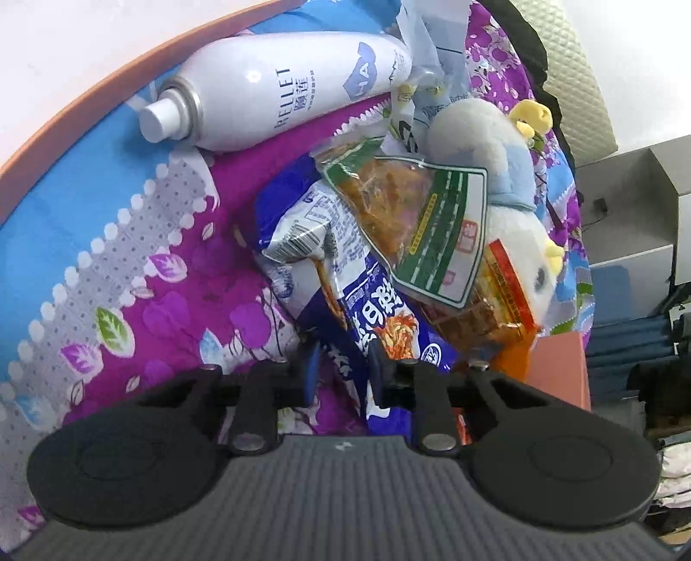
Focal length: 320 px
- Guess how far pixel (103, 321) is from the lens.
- 9.9 cm
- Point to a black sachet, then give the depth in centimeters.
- This photo doesn't show any black sachet.
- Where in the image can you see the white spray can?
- (281, 86)
